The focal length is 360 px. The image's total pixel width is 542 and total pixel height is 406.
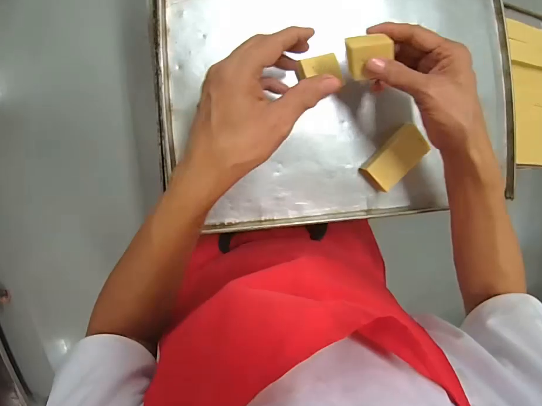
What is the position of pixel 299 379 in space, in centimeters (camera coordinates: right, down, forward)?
(1.9, 12.0, 22.5)

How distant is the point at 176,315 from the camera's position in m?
0.30

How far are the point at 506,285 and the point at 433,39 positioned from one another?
26.7 centimetres

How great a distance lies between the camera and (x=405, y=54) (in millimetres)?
322

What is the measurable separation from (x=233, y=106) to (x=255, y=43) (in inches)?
2.43

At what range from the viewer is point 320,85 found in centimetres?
27.2

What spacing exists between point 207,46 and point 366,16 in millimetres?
182

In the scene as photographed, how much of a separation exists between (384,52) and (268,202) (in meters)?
0.20

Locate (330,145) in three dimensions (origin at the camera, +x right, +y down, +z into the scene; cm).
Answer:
(6.5, -6.4, 39.1)

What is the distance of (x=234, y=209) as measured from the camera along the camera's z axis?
0.39 metres

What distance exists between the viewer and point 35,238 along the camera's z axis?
126.0cm

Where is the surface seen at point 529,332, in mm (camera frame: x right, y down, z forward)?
(252, 123, 268)

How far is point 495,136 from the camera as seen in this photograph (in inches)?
16.45

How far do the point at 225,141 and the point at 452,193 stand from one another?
23.6 cm

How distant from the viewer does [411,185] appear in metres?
0.41

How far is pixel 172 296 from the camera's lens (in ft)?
0.99

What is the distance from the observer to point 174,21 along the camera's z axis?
34.6cm

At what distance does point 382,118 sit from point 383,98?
0.02 m
